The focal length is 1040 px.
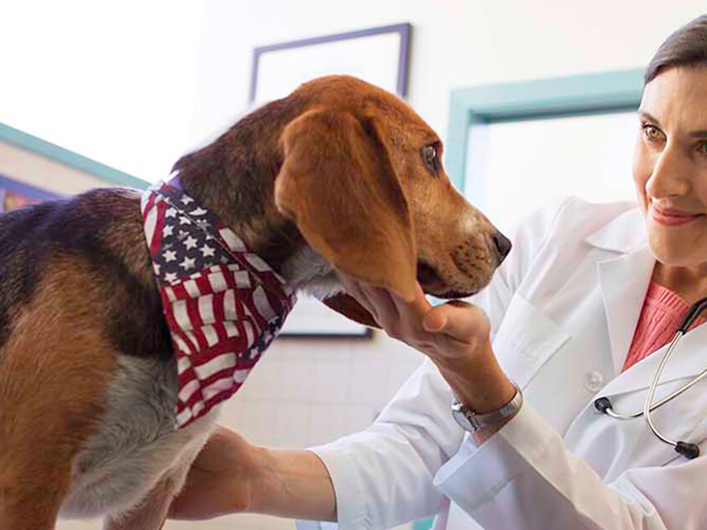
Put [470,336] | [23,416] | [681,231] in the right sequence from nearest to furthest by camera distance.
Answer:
[23,416] → [470,336] → [681,231]

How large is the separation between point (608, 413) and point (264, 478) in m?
0.53

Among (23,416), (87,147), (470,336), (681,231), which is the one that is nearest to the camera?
(23,416)

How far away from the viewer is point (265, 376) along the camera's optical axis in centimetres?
420

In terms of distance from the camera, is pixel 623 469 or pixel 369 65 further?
pixel 369 65

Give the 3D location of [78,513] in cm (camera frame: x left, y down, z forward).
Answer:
(27, 24, 101)

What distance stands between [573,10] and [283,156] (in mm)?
3104

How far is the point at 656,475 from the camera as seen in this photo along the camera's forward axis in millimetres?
1454

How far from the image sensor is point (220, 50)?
4535 mm

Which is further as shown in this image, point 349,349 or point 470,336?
point 349,349

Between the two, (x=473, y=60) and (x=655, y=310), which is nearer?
(x=655, y=310)

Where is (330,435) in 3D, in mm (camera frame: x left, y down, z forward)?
(89, 652, 3960)

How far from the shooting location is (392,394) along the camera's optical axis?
150 inches

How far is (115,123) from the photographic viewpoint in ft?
12.7

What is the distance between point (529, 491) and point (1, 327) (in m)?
0.69

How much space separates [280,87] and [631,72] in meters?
1.44

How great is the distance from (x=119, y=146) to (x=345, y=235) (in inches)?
122

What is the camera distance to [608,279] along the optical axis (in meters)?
1.73

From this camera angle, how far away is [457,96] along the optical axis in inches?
157

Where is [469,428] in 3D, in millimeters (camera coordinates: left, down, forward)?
(-146, 207, 1315)

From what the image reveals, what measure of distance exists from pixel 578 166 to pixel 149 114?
171cm

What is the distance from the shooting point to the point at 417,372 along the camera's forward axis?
1795mm

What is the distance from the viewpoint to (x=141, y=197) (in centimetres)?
108
